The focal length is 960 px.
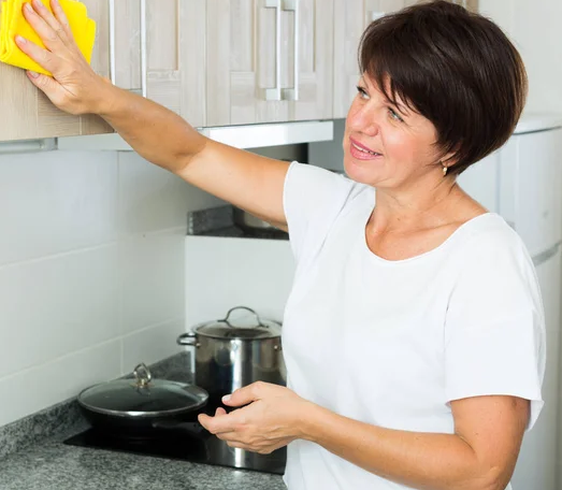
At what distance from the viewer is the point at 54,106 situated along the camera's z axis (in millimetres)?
1223

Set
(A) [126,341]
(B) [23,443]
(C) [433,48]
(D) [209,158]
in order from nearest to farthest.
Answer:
(C) [433,48]
(D) [209,158]
(B) [23,443]
(A) [126,341]

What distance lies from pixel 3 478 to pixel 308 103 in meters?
0.93

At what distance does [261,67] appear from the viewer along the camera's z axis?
1754 mm

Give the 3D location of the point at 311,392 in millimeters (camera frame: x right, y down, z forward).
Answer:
(45, 223, 1448)

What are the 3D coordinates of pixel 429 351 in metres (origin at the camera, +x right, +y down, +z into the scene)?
(0.20, 0.15, 1.31)

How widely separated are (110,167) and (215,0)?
667 millimetres

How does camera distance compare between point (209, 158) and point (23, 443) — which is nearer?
point (209, 158)

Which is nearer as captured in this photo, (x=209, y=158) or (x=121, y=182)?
(x=209, y=158)

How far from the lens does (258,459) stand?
75.0 inches

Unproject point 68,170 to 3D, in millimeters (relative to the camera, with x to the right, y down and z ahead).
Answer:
(-444, -156, 1997)

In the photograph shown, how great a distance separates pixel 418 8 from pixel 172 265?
1.23 meters

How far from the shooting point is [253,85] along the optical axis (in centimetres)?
173

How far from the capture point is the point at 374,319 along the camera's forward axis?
136 centimetres

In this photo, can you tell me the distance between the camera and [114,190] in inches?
85.4

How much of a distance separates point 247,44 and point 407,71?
0.49m

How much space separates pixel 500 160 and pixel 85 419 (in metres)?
1.16

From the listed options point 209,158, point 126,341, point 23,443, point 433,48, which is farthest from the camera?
point 126,341

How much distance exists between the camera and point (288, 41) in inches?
72.6

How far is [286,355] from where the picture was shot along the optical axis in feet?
4.87

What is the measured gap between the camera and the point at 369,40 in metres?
1.37

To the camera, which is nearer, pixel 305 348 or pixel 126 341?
pixel 305 348

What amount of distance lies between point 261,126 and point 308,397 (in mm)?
556
